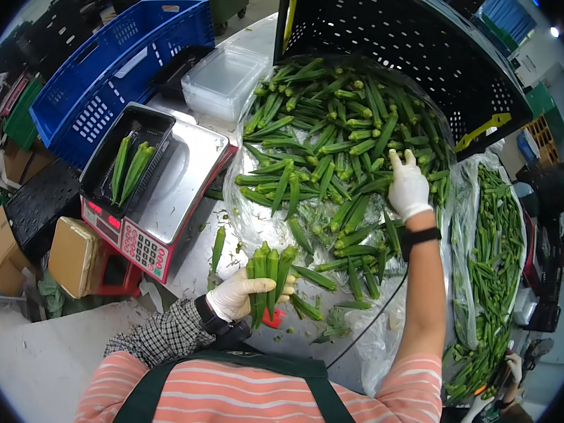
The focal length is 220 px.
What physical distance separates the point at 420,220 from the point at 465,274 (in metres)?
0.415

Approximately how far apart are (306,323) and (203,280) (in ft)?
0.782

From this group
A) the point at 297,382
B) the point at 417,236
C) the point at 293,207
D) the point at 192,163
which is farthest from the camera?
the point at 293,207

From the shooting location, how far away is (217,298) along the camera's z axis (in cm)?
29.3

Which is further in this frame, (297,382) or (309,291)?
(309,291)

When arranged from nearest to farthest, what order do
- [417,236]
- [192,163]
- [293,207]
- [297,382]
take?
[297,382], [417,236], [192,163], [293,207]

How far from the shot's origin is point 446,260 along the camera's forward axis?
485mm

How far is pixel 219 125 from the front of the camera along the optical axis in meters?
0.490

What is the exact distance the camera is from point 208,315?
28.3cm

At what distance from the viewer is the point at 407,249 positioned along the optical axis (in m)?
0.321

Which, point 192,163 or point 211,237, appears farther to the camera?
point 211,237

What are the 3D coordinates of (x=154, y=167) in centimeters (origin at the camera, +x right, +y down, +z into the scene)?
(-22.7, -7.8, 33.3)

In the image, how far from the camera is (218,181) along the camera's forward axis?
0.459m

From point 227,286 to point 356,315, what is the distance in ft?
0.943

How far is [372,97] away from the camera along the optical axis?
414 millimetres

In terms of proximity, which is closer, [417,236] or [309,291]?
[417,236]

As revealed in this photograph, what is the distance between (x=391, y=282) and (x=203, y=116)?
63.2 cm

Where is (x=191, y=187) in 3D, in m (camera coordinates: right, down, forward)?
(-0.156, -0.042, 0.346)

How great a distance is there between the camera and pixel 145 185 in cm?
32.7

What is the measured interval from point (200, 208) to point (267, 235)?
156 mm

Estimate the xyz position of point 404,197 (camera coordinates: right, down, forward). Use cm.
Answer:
(20.5, -2.4, 31.9)

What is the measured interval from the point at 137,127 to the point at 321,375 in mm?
543

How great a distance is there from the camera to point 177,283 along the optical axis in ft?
1.335
